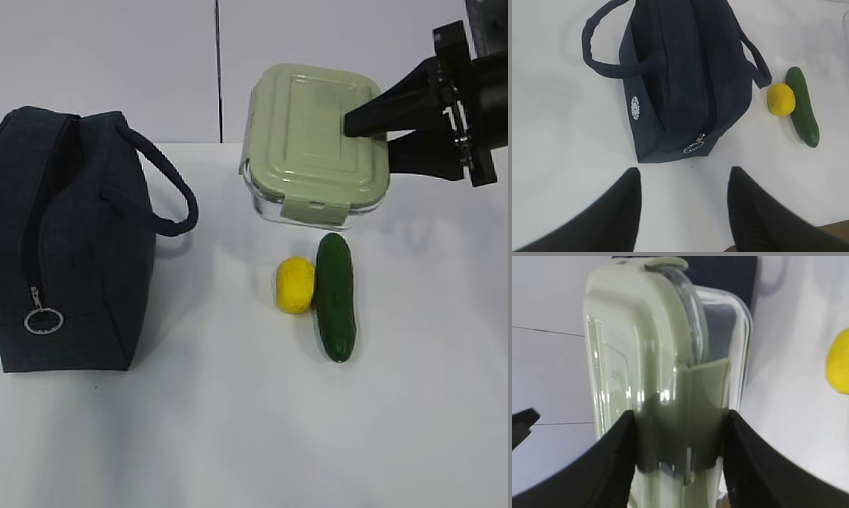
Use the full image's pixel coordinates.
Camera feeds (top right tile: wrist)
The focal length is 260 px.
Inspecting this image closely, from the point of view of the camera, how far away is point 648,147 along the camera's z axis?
0.376 meters

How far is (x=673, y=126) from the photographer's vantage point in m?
0.304

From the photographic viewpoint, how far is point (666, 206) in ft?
1.363

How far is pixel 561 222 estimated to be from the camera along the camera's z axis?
14.47 inches

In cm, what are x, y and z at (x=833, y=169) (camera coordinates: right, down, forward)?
(31.2, 10.6, 53.4)

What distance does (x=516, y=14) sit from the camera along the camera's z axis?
0.463 m

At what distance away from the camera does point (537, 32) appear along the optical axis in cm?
46.1

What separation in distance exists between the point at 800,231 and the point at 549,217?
38.2 centimetres

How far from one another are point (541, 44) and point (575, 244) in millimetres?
474

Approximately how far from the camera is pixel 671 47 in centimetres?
29.6

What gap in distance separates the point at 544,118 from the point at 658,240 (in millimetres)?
259

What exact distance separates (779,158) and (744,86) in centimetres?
26.2

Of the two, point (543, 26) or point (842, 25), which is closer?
point (543, 26)

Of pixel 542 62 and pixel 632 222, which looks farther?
pixel 542 62

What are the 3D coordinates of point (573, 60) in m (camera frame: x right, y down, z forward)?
(-0.189, -0.102, 0.461)

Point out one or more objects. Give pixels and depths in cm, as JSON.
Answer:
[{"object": "lunch bag", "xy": [681, 78], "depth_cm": 28.8}]

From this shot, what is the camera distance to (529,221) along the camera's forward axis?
357 millimetres

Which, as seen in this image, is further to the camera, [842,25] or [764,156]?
[842,25]
